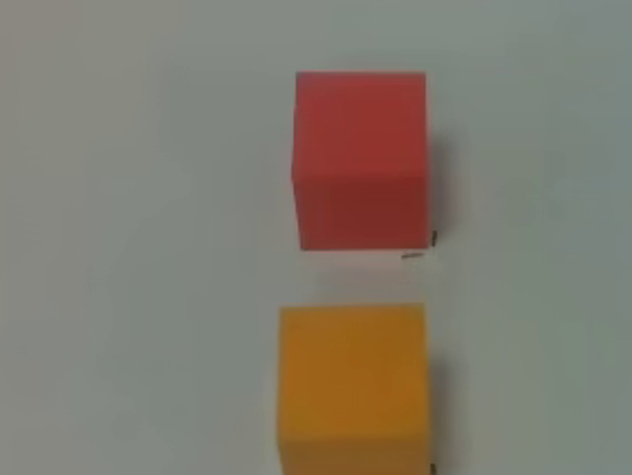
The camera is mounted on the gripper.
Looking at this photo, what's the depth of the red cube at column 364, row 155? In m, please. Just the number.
0.414
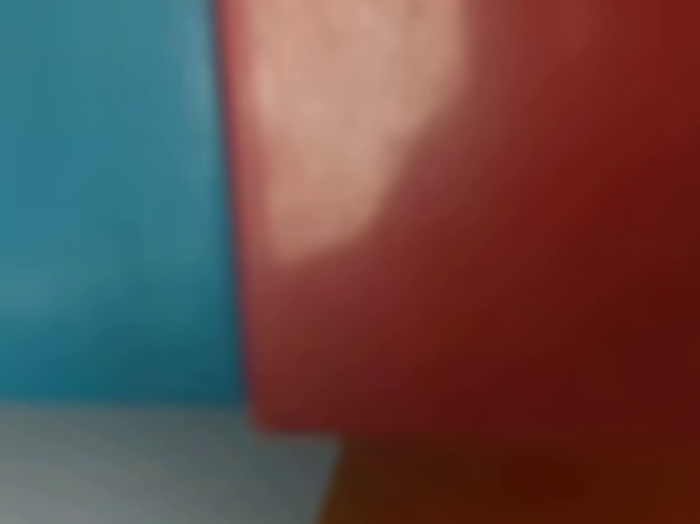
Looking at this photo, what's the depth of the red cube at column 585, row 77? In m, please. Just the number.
0.090
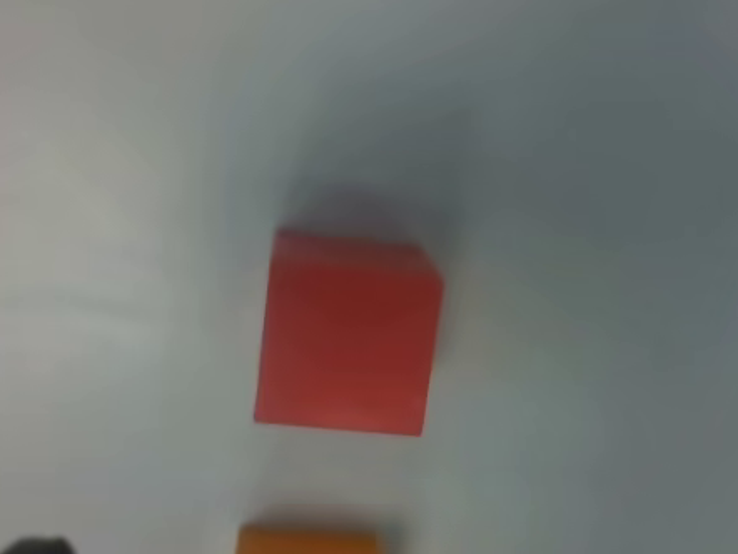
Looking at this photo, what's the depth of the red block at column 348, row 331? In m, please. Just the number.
0.236
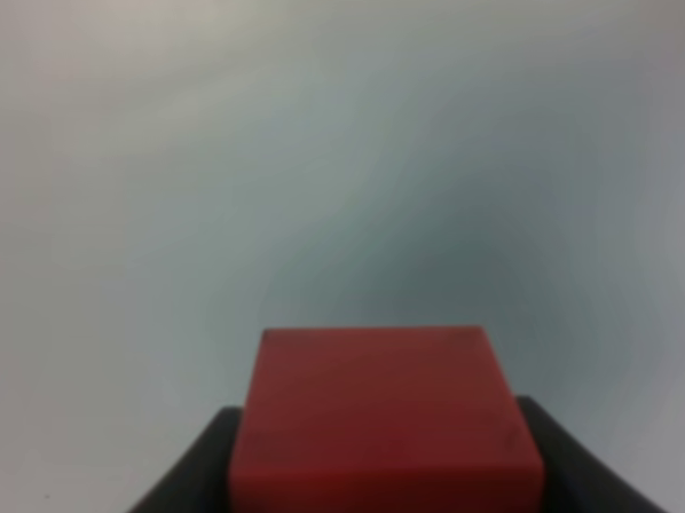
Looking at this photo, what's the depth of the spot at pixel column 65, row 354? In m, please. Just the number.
0.290
